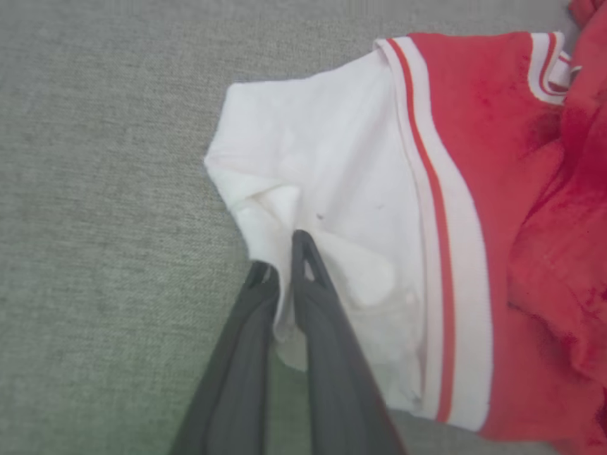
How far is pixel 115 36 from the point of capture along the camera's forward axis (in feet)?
0.431

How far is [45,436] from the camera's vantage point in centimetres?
9.1

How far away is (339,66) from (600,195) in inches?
4.69

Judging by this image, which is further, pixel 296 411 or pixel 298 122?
pixel 298 122

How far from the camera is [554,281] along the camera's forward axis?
0.342ft

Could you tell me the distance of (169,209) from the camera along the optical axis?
112mm

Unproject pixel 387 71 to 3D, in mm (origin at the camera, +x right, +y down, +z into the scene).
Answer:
(37, -70, 136)

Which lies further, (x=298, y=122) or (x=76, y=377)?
(x=298, y=122)

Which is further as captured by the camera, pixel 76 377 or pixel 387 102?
pixel 387 102

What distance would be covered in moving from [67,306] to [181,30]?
0.125 meters

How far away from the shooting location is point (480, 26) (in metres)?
0.172

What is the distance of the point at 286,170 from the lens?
0.388 feet

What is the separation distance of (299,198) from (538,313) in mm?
89

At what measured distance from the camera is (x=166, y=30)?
136mm

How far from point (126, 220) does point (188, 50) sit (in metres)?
0.081

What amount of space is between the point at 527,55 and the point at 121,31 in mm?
195

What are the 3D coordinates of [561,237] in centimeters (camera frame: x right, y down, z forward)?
(9.4, 0.4, 11.0)

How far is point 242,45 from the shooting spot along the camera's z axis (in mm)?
139

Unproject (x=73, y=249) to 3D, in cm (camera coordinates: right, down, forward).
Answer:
(-7.9, 0.8, 10.4)

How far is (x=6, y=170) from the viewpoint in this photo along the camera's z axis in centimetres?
10.8

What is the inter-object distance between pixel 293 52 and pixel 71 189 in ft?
0.360
